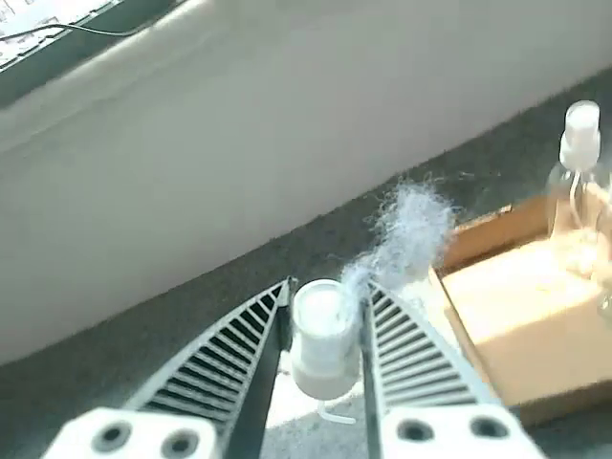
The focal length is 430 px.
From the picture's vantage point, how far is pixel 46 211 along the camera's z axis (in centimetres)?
43.8

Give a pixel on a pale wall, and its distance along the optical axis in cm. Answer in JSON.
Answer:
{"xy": [239, 142], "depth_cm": 44.6}

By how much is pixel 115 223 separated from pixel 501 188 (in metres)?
0.409

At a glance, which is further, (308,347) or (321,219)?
(321,219)

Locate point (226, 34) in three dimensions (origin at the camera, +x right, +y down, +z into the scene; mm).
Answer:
(-68, -166, 371)

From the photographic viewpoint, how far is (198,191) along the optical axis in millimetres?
471

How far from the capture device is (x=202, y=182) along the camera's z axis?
1.523 feet

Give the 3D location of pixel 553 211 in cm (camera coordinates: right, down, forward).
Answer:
(18.9, -1.3, 33.2)

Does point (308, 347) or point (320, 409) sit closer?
point (308, 347)

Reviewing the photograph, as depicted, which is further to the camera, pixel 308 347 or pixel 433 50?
pixel 433 50

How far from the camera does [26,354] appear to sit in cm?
54.7

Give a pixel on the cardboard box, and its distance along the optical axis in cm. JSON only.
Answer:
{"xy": [517, 335], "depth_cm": 34.0}

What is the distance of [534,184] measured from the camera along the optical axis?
0.431 meters

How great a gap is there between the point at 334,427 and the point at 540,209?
0.255 m

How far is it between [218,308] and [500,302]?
29.5 centimetres

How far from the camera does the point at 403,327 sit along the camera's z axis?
0.351ft

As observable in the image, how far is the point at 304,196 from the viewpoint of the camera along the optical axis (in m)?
0.509

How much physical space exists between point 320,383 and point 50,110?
1.141 feet

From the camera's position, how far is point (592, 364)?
0.306 m
